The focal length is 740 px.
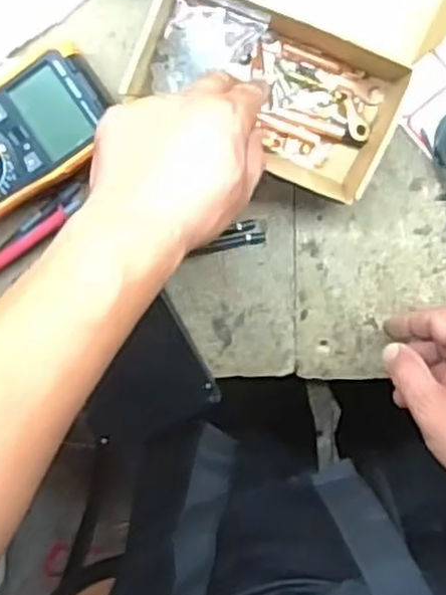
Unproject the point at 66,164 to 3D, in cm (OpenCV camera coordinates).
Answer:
(-11.3, -9.8, 53.1)

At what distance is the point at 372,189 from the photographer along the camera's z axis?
56.7 cm

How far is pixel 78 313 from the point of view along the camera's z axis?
367 mm

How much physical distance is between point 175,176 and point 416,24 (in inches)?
8.08

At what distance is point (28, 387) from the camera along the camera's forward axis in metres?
0.342

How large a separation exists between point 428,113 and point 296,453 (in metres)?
0.570

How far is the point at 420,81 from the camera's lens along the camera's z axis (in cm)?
53.5

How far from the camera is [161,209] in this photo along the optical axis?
402 millimetres

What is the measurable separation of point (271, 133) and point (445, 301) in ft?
0.626

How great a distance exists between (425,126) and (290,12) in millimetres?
137

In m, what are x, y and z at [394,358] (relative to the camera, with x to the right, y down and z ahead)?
(0.121, 0.041, 0.523)

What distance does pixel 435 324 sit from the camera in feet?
1.690

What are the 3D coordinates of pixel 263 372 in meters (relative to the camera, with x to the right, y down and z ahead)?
(0.034, 0.058, 0.606)

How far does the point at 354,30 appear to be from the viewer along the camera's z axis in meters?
0.489

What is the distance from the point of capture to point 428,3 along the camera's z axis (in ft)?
1.548

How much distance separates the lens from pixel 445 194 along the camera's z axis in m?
0.559

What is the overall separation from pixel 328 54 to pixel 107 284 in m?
0.263
